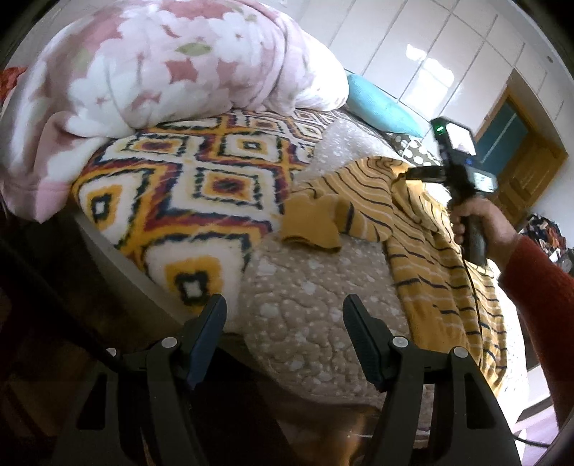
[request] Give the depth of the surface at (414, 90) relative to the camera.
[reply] 153.4cm.
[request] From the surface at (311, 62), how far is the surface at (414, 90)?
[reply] 199.5cm.
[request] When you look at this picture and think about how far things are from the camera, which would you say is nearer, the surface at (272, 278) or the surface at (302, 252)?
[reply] The surface at (272, 278).
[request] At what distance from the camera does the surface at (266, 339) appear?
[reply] 14.6cm.
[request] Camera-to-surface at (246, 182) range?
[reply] 26.1cm.
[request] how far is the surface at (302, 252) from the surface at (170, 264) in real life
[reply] 11.3cm.
